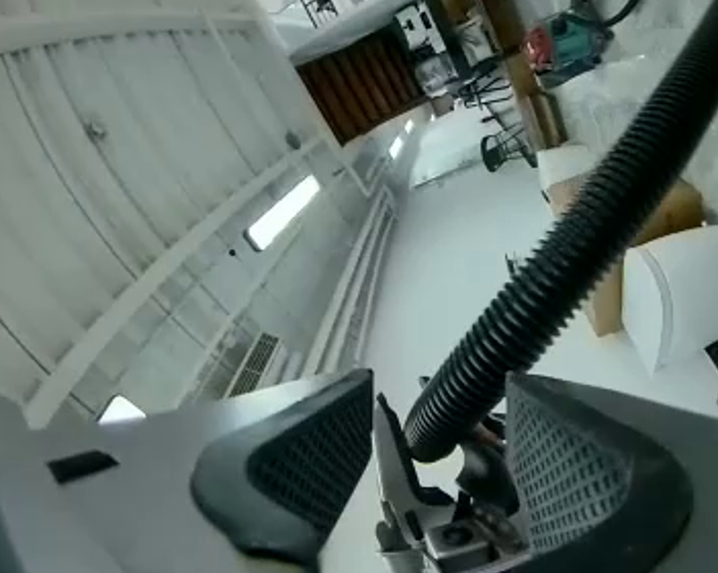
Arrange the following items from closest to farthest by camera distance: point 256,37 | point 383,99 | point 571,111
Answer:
point 571,111 < point 256,37 < point 383,99

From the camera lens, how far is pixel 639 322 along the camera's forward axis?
109.1cm

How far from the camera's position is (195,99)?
93.56 inches

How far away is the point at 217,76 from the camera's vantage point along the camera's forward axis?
2621mm

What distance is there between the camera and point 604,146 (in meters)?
1.727

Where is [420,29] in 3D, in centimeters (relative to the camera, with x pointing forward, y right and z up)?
(320.6, 66.5, 341.9)

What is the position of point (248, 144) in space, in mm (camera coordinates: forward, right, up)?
(2863, -1142, 1341)

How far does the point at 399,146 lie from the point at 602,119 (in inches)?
196.03

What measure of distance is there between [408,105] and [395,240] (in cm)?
248.2

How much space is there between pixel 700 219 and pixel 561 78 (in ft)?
3.905

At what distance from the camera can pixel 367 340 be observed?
10.169ft

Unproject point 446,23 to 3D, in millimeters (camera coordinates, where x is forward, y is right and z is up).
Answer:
(2144, 708, 2432)

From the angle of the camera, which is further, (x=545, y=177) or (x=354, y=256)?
(x=354, y=256)

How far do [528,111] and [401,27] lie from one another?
2146 mm

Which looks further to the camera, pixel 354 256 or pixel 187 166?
pixel 354 256

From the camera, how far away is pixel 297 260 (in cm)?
311.8

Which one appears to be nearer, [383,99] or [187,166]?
[187,166]

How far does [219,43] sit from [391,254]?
3.071 m

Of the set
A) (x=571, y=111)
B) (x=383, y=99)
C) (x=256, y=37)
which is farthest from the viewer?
(x=383, y=99)

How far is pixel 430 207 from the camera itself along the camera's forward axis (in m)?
4.368

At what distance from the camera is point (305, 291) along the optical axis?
3097 mm

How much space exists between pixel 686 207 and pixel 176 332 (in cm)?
291.8

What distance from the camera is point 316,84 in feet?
12.678
